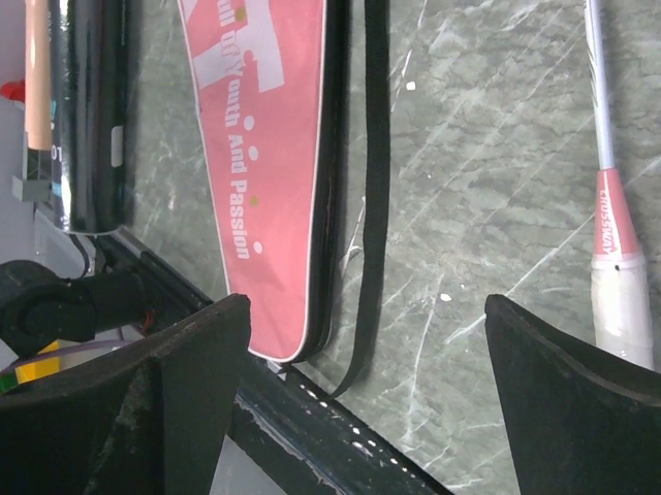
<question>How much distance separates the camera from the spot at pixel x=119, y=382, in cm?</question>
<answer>I'd estimate 8.2 cm.</answer>
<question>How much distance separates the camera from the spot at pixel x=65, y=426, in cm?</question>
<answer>I'd estimate 6.8 cm.</answer>
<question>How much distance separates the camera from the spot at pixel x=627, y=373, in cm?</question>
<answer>I'd estimate 7.4 cm.</answer>
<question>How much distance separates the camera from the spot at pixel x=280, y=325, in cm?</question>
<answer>I'd estimate 37.6 cm.</answer>
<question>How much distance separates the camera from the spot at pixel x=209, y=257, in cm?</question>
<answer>I'd estimate 46.3 cm.</answer>
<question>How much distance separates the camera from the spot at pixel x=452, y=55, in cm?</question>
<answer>I'd estimate 26.9 cm.</answer>
